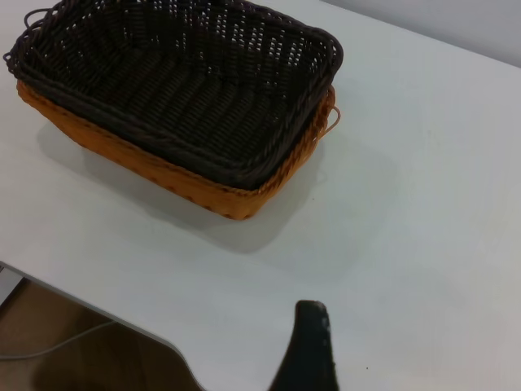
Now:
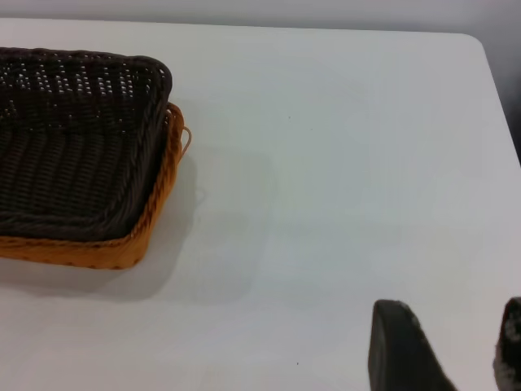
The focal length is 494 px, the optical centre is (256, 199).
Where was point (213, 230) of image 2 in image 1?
[325, 214]
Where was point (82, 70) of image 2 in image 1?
[261, 26]
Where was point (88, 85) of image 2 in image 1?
[260, 42]
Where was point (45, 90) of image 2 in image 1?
[219, 34]
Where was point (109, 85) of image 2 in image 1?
[279, 47]
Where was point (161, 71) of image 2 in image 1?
[334, 48]
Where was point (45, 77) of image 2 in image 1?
[224, 22]
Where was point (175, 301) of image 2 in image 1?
[270, 266]
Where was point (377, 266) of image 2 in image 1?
[477, 307]
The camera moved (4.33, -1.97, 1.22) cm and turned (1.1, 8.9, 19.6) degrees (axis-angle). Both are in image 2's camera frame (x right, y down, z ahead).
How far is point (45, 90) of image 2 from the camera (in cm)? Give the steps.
In image 1: (219, 34)
Lens distortion: small
With the camera's turn undone = (219, 34) rotated by (-1.1, -8.9, -19.6) degrees = (88, 75)
Disparity in x = 88 − 45 = 43 px
Pixels from centre = 88 − 256 = -168 px
Depth = (focal length × move right − pixels from centre × move ahead) ÷ disparity = (494 × 4.33 − (-168) × 1.22) ÷ 43 = (2139.02 − (-204.96)) ÷ 43 = 2343.98 ÷ 43 = 54.5 cm
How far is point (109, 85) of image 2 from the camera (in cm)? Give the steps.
In image 1: (279, 47)
Lens distortion: small
With the camera's turn undone = (279, 47) rotated by (-1.1, -8.9, -19.6) degrees = (152, 69)
Disparity in x = 152 − 109 = 43 px
Pixels from centre = 152 − 256 = -104 px
Depth = (focal length × move right − pixels from centre × move ahead) ÷ disparity = (494 × 4.33 − (-104) × 1.22) ÷ 43 = (2139.02 − (-126.88)) ÷ 43 = 2265.9 ÷ 43 = 52.7 cm
